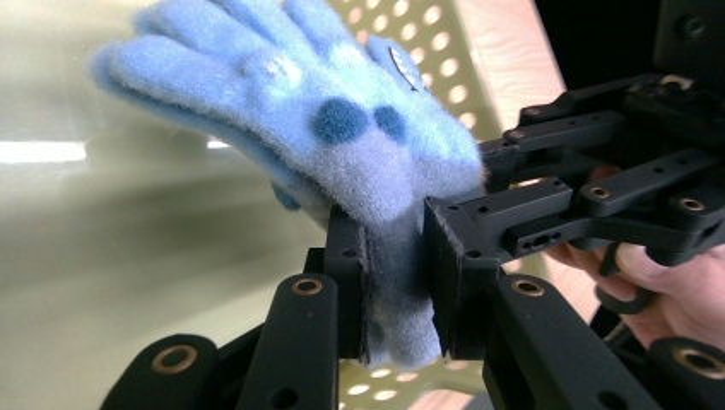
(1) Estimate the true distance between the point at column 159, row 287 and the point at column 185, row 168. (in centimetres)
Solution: 5.1 centimeters.
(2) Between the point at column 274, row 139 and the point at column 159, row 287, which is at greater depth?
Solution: The point at column 159, row 287.
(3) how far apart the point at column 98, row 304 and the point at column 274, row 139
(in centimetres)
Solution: 9.7 centimeters.
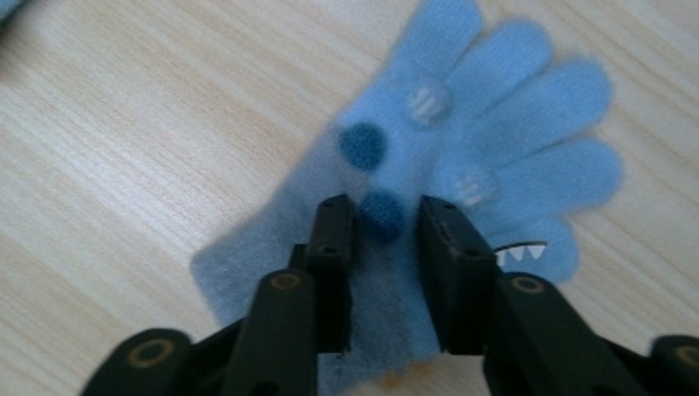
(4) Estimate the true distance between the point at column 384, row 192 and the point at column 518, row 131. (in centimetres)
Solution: 3.7 centimeters.
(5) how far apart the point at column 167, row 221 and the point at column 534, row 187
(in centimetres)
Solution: 10.8 centimeters.
